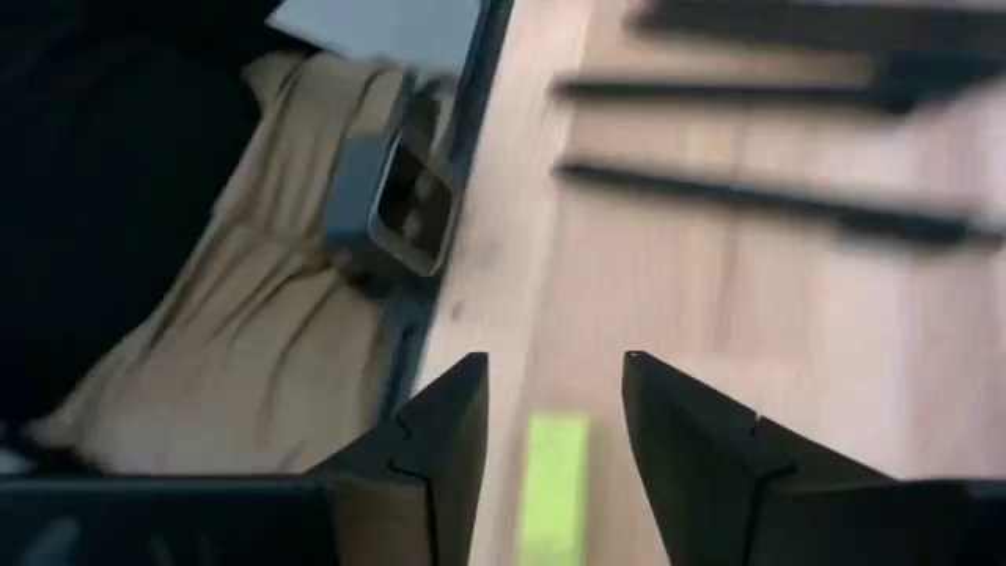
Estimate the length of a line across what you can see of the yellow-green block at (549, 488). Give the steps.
True span ≈ 2.1 cm
Edges: (522, 488), (587, 490)
Span in the image = √((587 - 522)² + (490 - 488)²) = 65 px
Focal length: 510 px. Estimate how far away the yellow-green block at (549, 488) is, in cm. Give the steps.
Depth = focal length · true span / span in the image = 510 · 2.1 / 65 = 16.5 cm
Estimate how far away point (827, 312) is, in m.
0.159
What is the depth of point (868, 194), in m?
0.166
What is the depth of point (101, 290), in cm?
27.1
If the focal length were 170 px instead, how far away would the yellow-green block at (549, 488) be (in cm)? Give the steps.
Depth = focal length · true span / span in the image = 170 · 2.1 / 65 = 5.5 cm
